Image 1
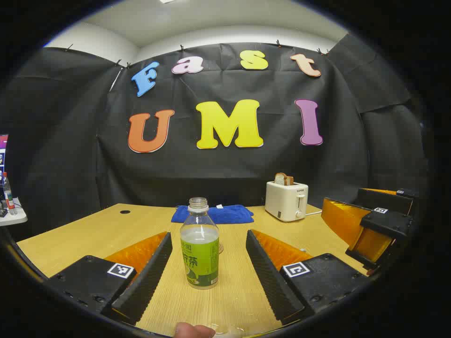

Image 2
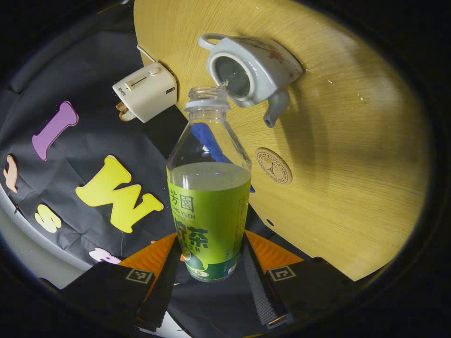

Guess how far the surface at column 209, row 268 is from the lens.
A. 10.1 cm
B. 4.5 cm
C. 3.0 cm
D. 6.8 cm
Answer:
A
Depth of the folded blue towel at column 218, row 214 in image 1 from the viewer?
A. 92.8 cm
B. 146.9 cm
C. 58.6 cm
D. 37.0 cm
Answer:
C
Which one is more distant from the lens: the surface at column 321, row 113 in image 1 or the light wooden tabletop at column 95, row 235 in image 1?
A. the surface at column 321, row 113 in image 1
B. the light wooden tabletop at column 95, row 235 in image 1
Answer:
A
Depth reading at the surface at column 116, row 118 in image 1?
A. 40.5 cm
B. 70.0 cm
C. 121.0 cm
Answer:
B
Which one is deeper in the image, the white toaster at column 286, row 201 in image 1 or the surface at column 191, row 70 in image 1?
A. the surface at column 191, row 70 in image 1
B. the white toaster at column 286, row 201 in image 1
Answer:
A
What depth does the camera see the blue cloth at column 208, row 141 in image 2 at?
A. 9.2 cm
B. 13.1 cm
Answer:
A
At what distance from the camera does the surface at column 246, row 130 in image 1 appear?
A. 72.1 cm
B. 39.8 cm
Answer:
A
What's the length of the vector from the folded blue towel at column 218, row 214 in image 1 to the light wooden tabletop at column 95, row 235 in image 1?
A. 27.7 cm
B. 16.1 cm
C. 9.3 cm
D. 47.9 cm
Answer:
D
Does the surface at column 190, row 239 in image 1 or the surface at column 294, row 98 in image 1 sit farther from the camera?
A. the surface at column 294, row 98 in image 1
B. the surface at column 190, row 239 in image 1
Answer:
A
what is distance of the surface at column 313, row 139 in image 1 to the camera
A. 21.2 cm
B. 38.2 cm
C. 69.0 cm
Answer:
C
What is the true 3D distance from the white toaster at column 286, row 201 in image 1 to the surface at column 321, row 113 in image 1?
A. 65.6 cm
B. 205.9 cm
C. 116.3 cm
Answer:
A
